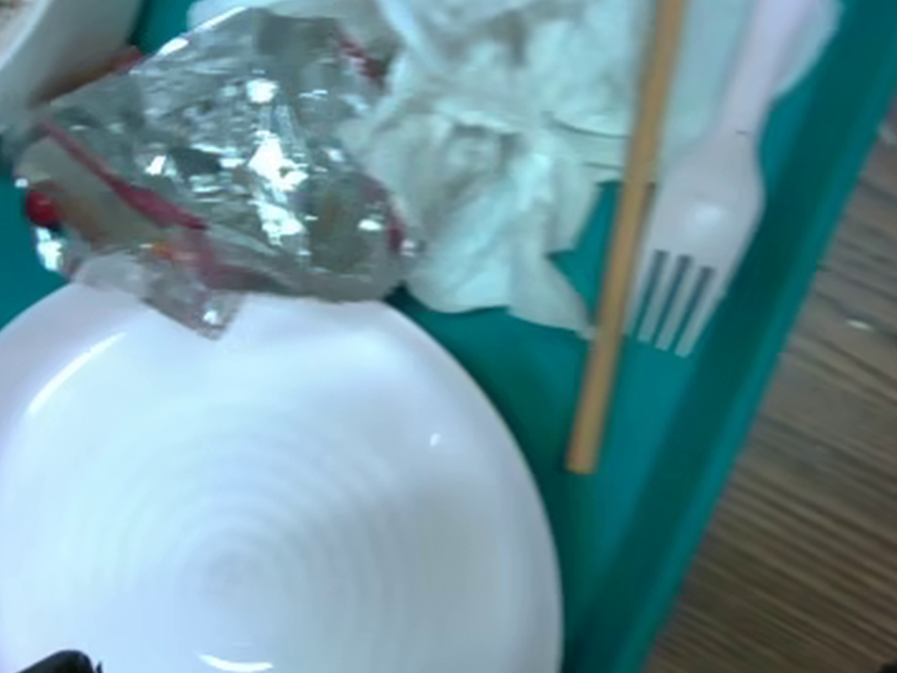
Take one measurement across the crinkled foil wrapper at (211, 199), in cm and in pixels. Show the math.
True size: about 6.2 cm
Edge pixels: (175, 41), (236, 304)
Size in pixels = sqrt((236 - 175)^2 + (304 - 41)^2) = 270 px
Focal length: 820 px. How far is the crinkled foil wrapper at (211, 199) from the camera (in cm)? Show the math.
Distance from the camera = focal length * true size / size in pixels = 820 * 6.2 / 270 = 18.8 cm
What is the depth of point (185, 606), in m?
0.236
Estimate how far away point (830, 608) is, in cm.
21.5
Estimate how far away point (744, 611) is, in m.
0.218
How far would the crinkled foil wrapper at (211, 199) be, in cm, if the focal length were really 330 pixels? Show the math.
Distance from the camera = focal length * true size / size in pixels = 330 * 6.2 / 270 = 7.6 cm
